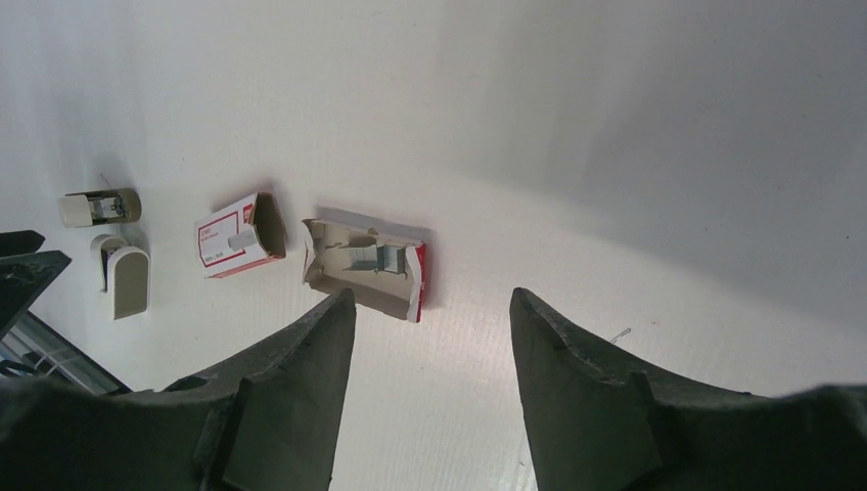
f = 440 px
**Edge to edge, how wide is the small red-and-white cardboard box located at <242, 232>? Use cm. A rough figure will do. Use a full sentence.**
The estimated width of the small red-and-white cardboard box located at <242, 232> is 4 centimeters.

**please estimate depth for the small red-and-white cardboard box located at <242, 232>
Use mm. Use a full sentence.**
The small red-and-white cardboard box located at <242, 232> lies at roughly 253 millimeters from the camera.

